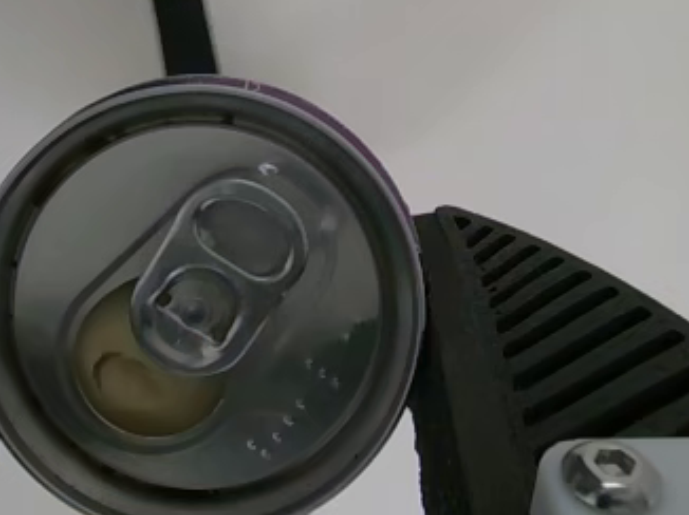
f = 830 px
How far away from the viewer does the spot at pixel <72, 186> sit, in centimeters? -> I'd say 9cm.
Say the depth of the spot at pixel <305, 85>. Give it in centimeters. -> Approximately 29cm.
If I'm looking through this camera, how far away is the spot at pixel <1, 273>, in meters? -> I'd estimate 0.09m.
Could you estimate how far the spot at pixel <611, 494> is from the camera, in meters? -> That's 0.07m.
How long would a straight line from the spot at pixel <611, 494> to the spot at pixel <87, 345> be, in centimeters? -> The distance is about 6cm.
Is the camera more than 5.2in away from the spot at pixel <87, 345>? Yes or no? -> No
